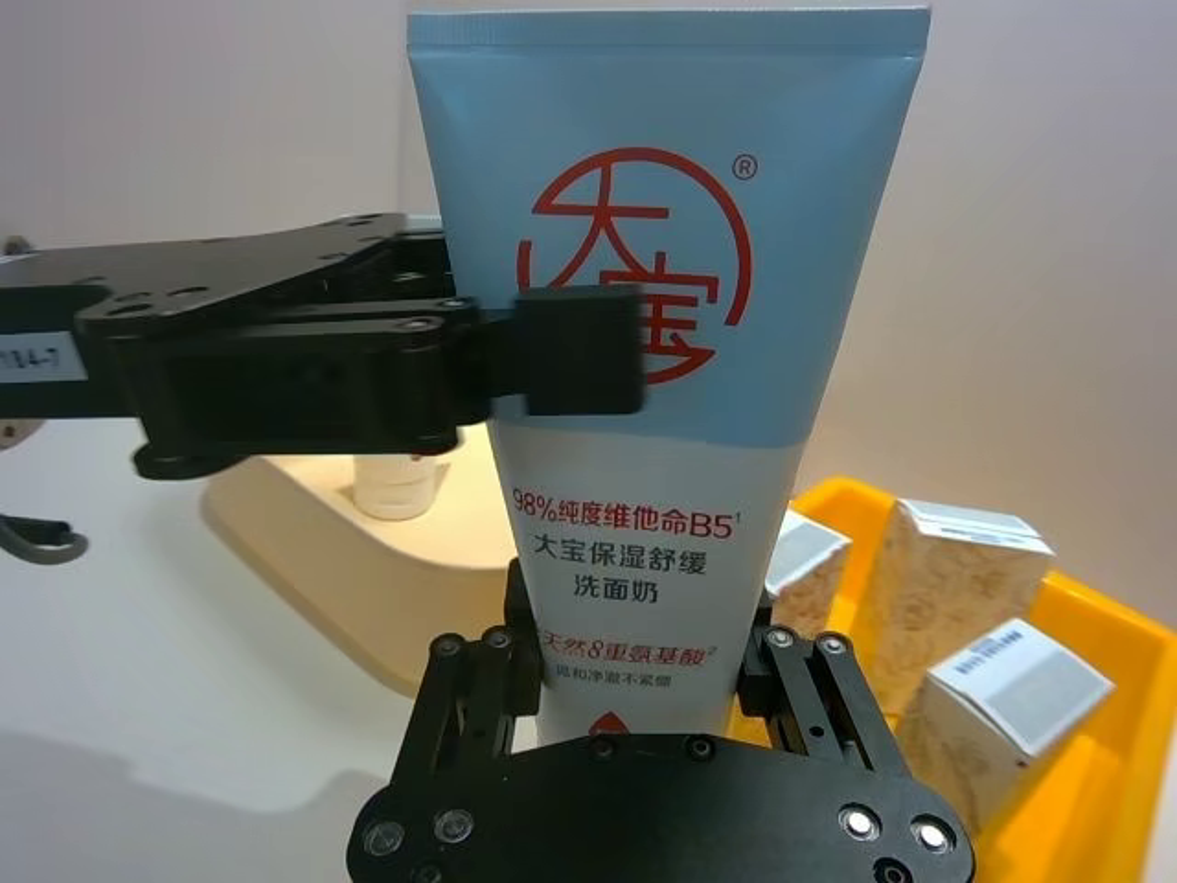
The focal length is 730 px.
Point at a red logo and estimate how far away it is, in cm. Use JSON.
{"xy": [681, 271], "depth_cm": 10.3}
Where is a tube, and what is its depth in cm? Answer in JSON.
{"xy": [696, 157], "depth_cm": 9.5}
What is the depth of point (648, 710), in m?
0.149
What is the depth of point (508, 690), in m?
0.143
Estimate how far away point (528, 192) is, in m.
0.100
